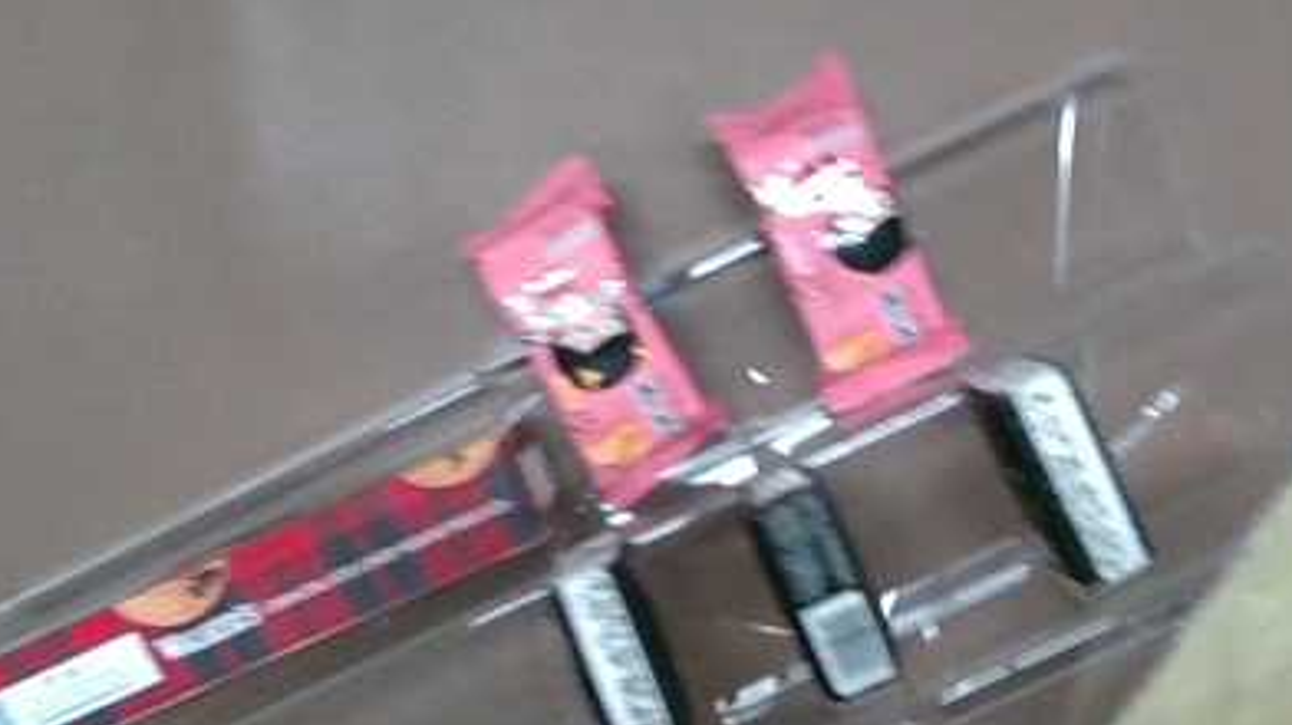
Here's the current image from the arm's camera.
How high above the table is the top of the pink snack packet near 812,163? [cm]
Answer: ~6.8 cm.
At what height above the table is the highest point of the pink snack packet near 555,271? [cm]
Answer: ~6.8 cm.
